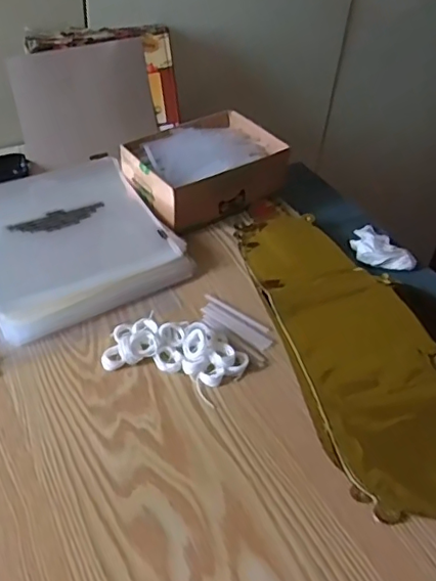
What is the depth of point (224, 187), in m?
0.71
